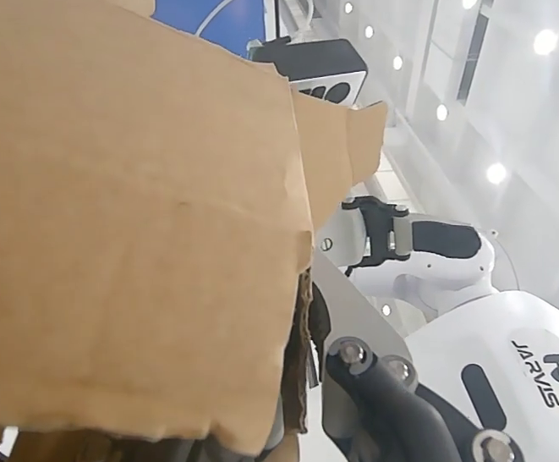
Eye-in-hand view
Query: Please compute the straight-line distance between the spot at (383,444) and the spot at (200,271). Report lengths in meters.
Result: About 0.048 m
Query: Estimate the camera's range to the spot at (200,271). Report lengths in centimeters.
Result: About 6.7 cm
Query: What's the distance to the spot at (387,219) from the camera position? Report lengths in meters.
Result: About 0.251 m
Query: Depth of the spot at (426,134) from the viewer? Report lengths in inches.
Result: About 244.7 in
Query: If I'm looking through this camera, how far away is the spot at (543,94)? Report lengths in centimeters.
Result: About 435.3 cm
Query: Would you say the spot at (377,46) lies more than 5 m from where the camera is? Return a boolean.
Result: True
